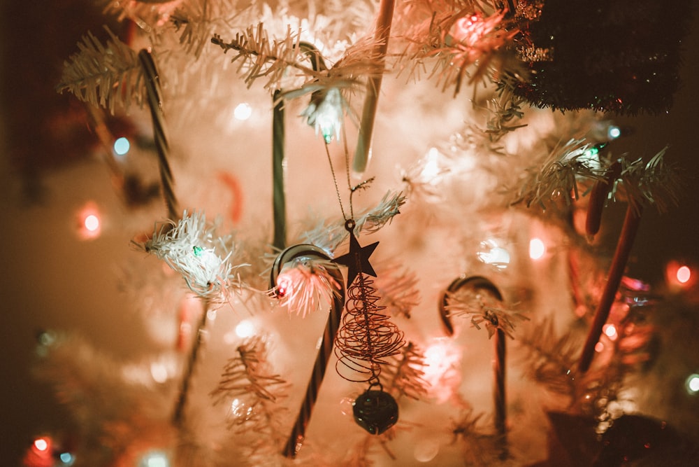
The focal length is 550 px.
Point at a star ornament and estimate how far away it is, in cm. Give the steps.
Position in the image: (356, 256)
Edge pixels: (349, 287), (352, 219)
Apparent size = sqrt((352 - 349)^2 + (287 - 219)^2) = 68 px
Real size ≈ 3.3 cm
Distance from the camera = focal length * real size / apparent size = 550 * 3.3 / 68 = 26.7 cm
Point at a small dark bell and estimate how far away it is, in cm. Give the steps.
Position in the image: (375, 411)
Edge pixels: (352, 404), (397, 418)
Apparent size = sqrt((397 - 352)^2 + (418 - 404)^2) = 47 px
Real size ≈ 2.4 cm
Distance from the camera = focal length * real size / apparent size = 550 * 2.4 / 47 = 28.1 cm
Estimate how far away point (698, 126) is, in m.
0.374
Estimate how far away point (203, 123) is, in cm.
34.4
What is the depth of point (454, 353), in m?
0.376
